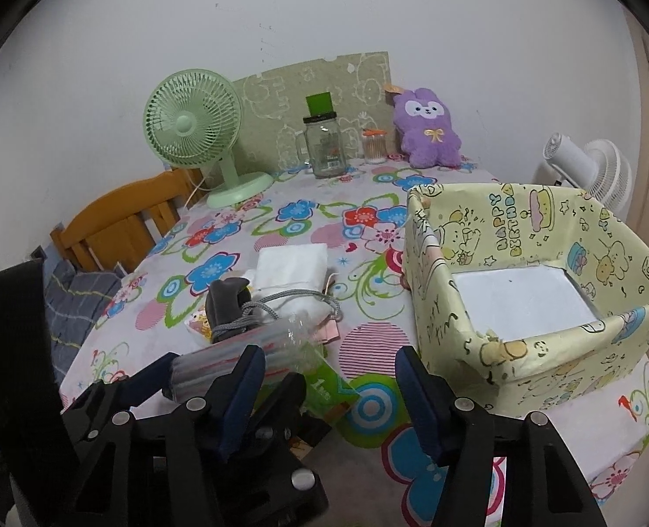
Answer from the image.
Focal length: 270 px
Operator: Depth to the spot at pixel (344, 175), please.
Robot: The range from the camera to the spot at pixel (344, 175) is 55.9cm.
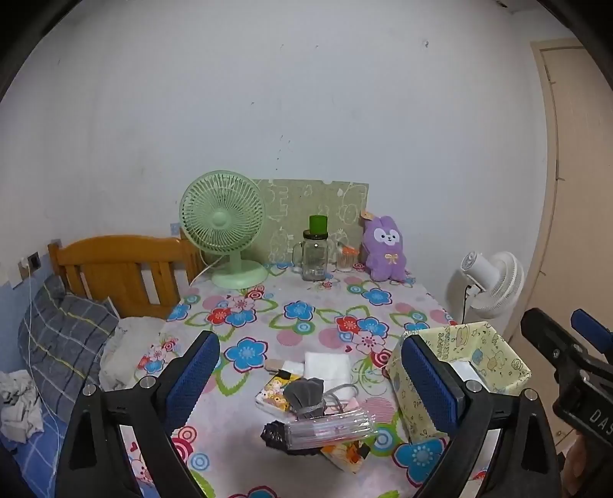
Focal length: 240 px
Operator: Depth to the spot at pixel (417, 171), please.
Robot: The range from the camera to the spot at pixel (417, 171) is 72.0cm.
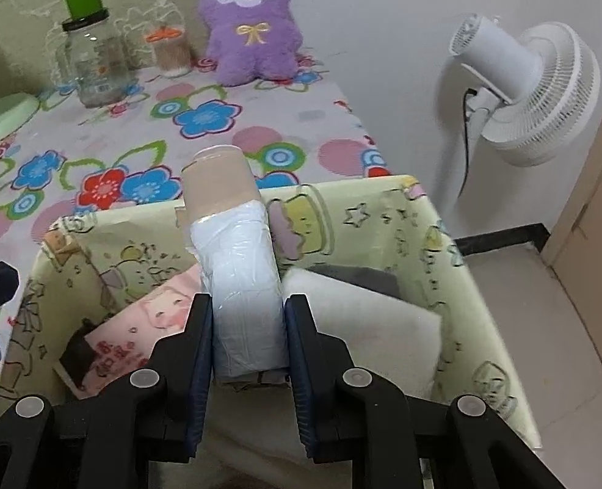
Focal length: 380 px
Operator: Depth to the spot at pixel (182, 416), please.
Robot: The range from the camera to the spot at pixel (182, 416) is 7.2cm.
